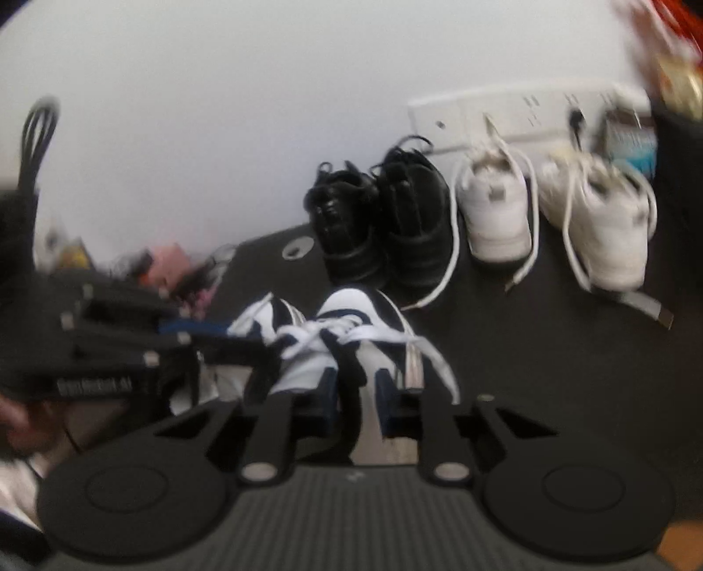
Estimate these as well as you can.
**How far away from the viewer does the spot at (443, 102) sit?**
0.437 meters

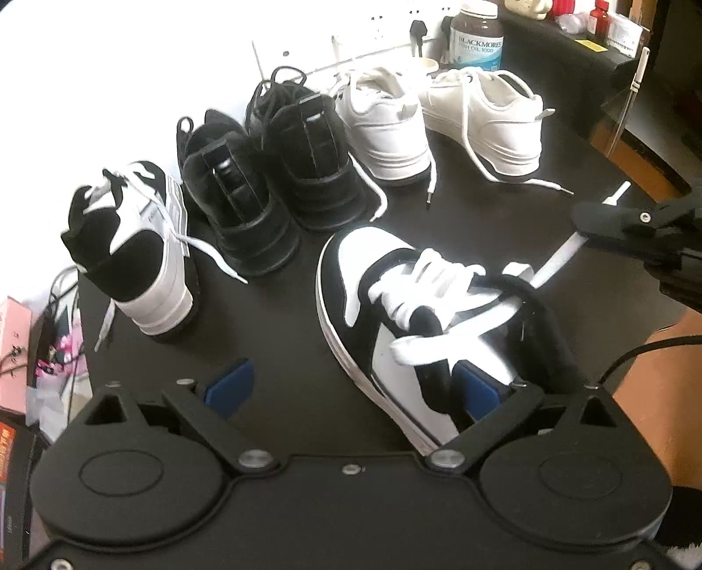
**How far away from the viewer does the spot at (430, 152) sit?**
0.397 meters

